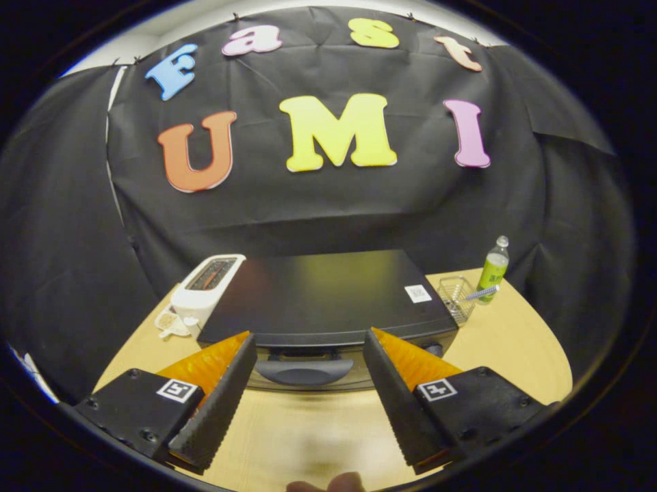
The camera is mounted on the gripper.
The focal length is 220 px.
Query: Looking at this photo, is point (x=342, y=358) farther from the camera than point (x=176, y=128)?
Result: nope
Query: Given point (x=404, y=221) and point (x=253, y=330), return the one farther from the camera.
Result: point (x=404, y=221)
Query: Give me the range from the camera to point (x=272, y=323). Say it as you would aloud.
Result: twenty-six centimetres
